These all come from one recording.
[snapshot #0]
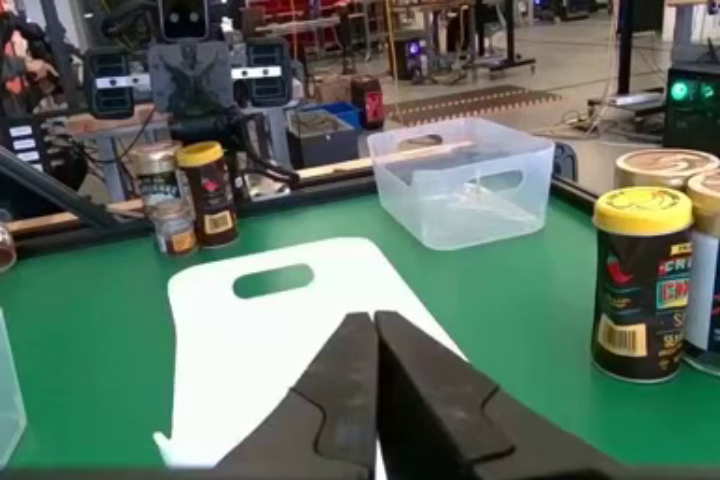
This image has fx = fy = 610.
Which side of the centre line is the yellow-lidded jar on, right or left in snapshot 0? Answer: right
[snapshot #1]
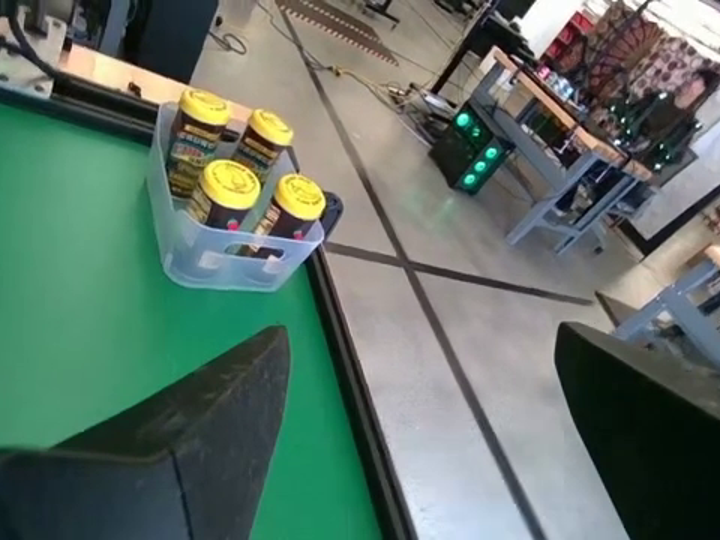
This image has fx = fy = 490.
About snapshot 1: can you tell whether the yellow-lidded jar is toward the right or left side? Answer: left
